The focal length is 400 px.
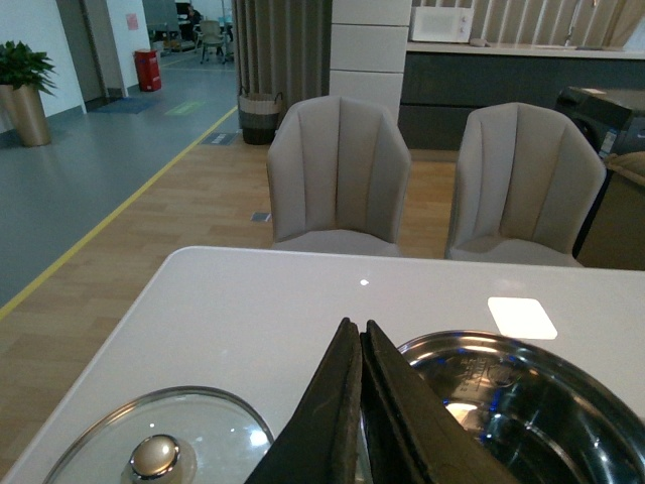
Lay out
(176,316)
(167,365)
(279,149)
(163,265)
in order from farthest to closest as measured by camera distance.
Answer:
(279,149) > (163,265) > (176,316) > (167,365)

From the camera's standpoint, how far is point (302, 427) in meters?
0.065

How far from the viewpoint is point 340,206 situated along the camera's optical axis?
1.535 metres

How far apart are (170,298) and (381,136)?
92.4 centimetres

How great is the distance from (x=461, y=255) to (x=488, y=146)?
380mm

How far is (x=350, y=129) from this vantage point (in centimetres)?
139.1

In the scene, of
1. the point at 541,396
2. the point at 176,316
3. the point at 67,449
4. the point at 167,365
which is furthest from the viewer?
the point at 176,316

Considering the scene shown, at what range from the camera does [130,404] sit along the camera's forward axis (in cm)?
50.9

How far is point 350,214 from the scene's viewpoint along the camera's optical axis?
1.539 meters

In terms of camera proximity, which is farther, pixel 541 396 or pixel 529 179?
pixel 529 179

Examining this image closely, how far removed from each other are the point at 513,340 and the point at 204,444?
1.185 ft

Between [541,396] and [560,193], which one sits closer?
[541,396]

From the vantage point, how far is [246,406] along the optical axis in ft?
1.651

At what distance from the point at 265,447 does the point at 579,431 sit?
0.320 meters

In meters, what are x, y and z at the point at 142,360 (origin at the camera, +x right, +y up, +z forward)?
(-0.259, -0.163, 0.581)

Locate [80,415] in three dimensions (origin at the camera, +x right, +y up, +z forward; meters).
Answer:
(-0.300, -0.209, 0.497)

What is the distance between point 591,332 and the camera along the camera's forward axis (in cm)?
64.0

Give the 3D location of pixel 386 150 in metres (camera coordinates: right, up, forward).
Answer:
(0.220, 0.329, 1.356)

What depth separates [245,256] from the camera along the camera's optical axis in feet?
2.713

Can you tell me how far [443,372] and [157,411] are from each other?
353 millimetres

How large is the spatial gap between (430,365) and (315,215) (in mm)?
1171

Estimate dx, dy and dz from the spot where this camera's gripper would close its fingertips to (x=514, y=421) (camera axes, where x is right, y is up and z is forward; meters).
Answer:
(0.184, -0.152, 0.296)

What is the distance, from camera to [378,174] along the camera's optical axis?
141.0 centimetres

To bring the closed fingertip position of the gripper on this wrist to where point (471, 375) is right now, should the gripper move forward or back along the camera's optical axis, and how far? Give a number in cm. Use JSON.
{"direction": "forward", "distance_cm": 30.4}

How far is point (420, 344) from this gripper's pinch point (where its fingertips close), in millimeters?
322

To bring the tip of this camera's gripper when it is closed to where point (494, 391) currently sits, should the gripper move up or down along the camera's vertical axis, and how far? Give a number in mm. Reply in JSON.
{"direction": "down", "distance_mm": 123}

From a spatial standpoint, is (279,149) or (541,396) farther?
(279,149)
